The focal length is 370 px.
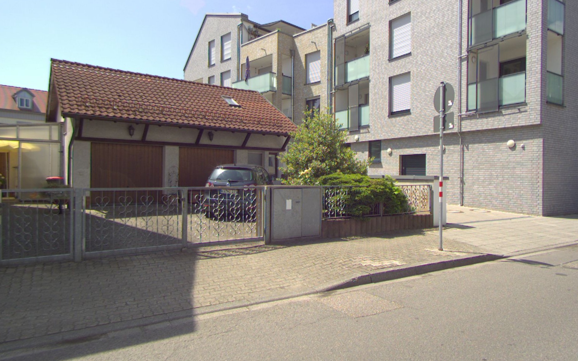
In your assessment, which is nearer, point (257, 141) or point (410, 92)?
point (257, 141)

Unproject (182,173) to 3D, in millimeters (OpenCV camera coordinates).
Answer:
(-4164, -259, 14251)

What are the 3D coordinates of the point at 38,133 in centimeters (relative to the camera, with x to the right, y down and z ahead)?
(-938, -169, 1350)

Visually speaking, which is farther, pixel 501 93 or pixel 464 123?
pixel 464 123

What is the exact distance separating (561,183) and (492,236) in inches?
330

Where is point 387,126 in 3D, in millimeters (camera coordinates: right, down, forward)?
(5174, -2753, 19534)

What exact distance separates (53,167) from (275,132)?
28.3 ft

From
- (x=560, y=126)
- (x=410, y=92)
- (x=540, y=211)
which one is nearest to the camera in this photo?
(x=540, y=211)

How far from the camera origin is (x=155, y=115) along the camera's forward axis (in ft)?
40.0

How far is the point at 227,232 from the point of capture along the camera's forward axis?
26.7 feet

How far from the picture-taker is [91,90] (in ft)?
40.4

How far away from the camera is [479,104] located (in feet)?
50.9

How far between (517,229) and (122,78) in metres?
14.4

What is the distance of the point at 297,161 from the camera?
13.0m

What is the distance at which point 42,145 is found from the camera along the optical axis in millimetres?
15266

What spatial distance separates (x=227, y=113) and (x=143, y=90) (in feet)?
10.7

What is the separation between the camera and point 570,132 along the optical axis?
15.5 meters

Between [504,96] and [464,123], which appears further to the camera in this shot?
[464,123]

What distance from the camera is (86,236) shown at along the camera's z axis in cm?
739

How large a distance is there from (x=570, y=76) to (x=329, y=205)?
43.2ft

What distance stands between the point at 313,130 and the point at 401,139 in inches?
334

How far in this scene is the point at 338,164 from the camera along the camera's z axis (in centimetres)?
1137

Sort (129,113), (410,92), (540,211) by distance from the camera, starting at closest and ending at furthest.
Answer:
1. (129,113)
2. (540,211)
3. (410,92)
